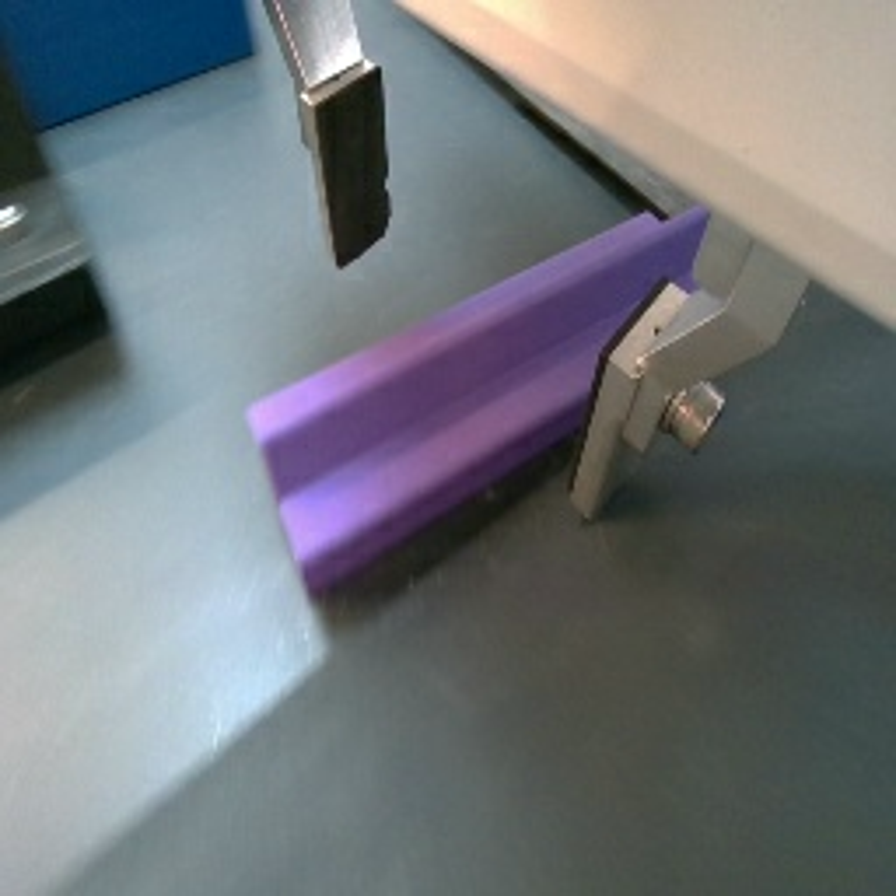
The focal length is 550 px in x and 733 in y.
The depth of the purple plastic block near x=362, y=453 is 5.6 in.
